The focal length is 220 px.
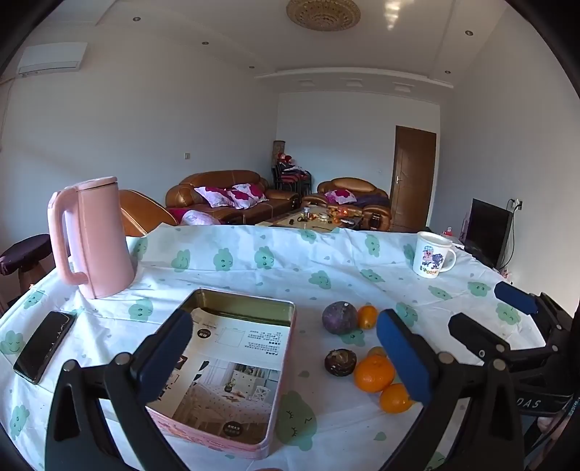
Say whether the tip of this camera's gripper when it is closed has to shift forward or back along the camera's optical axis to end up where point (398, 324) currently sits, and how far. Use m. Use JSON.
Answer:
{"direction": "back", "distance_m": 0.044}

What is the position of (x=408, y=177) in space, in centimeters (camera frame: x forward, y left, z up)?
(374.3, -247.7, 140.3)

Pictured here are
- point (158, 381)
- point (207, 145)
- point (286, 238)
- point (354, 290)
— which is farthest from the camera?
point (207, 145)

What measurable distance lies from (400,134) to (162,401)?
4.824m

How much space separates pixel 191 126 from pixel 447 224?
4241 mm

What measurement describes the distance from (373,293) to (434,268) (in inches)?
8.39

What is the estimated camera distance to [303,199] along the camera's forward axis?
12.031 ft

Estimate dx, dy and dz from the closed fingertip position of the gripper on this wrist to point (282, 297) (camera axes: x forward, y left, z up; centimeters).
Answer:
(24.8, 0.3, -5.1)

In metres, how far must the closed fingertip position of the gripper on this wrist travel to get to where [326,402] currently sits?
0.149

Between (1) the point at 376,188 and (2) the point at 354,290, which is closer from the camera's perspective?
(2) the point at 354,290

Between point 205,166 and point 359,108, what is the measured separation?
10.643ft

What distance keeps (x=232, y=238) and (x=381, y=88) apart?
448.1 cm

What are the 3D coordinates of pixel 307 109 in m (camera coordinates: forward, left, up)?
(4.114, -0.505, 3.008)

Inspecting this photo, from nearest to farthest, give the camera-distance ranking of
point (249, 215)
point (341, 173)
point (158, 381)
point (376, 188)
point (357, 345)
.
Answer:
point (158, 381)
point (357, 345)
point (249, 215)
point (376, 188)
point (341, 173)

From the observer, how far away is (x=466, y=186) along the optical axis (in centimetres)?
227.9

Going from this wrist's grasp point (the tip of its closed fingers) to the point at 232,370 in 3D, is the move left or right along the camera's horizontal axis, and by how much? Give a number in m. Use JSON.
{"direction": "left", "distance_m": 0.059}

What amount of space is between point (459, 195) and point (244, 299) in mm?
3634

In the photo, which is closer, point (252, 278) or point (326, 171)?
point (252, 278)

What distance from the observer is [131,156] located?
189.4 centimetres

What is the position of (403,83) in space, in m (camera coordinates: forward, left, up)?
(2.652, -2.103, 2.897)

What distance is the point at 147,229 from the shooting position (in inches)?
41.25

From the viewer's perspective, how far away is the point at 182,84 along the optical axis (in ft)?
7.029

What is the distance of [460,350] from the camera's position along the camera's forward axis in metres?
0.235

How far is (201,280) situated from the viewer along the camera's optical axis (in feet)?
1.351

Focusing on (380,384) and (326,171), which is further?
(326,171)

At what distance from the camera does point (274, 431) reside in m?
0.156

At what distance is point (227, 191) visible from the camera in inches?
108.68
